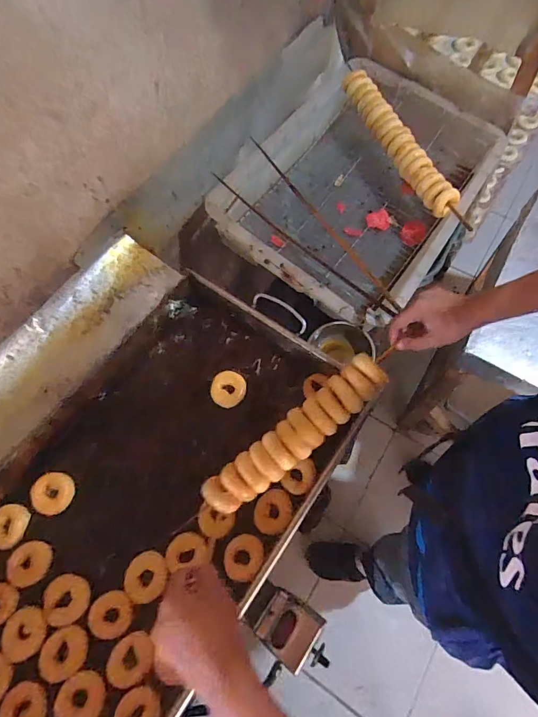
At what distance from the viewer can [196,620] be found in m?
0.464

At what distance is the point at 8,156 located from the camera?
59.4cm

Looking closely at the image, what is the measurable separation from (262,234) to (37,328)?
52.1cm

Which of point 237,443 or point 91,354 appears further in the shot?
point 237,443

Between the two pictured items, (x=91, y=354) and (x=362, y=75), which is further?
(x=362, y=75)

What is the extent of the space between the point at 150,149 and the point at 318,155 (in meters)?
0.510

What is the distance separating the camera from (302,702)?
4.213ft

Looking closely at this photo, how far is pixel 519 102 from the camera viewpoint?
1014 millimetres

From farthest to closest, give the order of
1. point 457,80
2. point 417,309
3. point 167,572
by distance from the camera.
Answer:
point 457,80
point 167,572
point 417,309

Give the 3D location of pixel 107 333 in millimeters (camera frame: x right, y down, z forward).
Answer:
(-319, -56, 836)

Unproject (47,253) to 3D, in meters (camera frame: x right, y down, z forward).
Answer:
(-0.387, -0.190, 0.735)

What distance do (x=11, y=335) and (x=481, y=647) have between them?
850mm

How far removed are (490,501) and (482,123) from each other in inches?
38.85

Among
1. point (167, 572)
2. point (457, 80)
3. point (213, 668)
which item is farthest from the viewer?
point (457, 80)

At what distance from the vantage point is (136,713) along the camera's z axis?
67.8 cm

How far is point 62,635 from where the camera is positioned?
72.0 cm

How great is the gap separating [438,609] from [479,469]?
18.2cm

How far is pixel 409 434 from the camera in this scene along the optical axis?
1584 mm

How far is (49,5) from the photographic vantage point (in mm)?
529

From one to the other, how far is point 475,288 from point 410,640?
1.235m

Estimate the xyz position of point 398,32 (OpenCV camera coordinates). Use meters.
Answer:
(0.380, -0.958, 1.074)

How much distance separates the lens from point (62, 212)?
71.4 centimetres

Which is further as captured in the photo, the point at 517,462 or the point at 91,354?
the point at 91,354
